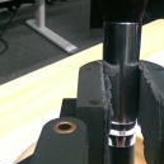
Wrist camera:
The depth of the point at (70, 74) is 406mm.
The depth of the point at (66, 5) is 2269mm.
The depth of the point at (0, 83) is 1456mm.
